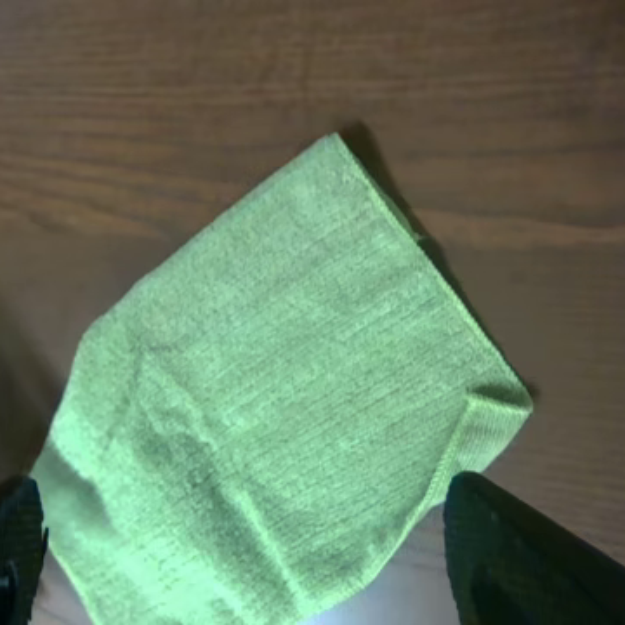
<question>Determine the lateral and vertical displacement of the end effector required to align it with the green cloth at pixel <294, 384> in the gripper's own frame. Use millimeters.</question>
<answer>31 mm to the right, then 96 mm down</answer>
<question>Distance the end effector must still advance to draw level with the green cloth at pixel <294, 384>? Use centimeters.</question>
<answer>19.6 cm</answer>
